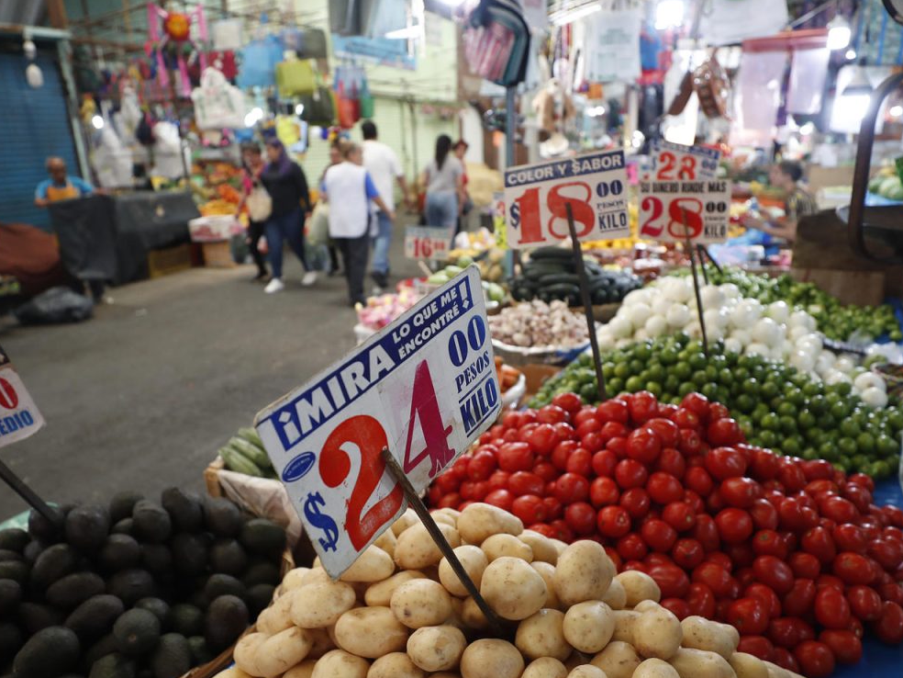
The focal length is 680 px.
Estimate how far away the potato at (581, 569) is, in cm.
123.9
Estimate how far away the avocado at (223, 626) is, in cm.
177.4
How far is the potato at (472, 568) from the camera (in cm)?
128.4
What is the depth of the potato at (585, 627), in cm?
117.5
